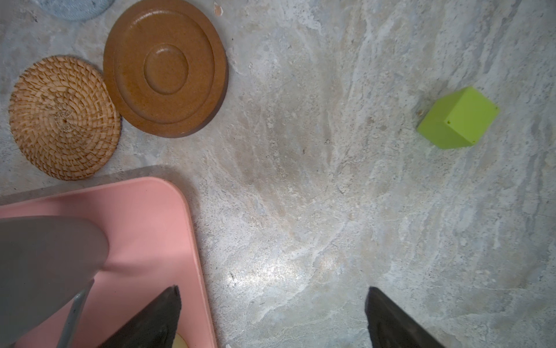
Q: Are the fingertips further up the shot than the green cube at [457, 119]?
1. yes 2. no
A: 2
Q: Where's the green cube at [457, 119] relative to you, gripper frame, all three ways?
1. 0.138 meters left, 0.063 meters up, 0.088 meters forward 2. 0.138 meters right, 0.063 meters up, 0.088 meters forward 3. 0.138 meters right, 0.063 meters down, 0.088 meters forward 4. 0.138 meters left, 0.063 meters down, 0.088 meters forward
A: 2
